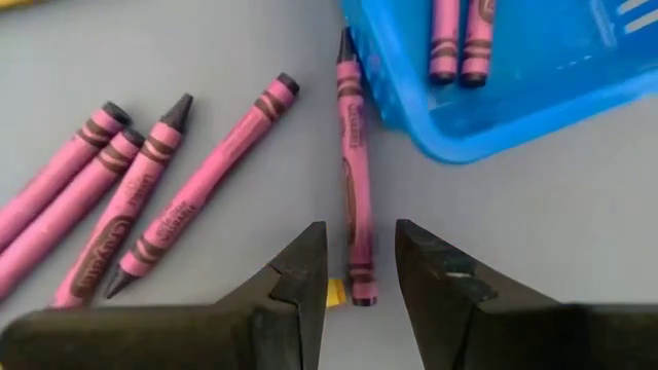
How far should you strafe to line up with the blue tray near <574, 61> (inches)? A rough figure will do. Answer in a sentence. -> The left/right displacement of the blue tray near <574, 61> relative to the tool tip is 3 in right.
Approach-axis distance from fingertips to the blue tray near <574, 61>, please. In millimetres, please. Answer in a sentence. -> The approach-axis offset between the TCP and the blue tray near <574, 61> is 31 mm.
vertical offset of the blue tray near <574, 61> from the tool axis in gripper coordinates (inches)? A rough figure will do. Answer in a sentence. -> The TCP, moving up or down in the gripper's frame to center on the blue tray near <574, 61>, needs to go 2 in up.
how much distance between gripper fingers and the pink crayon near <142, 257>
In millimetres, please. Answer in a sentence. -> From the end effector fingertips to the pink crayon near <142, 257> it is 70 mm.
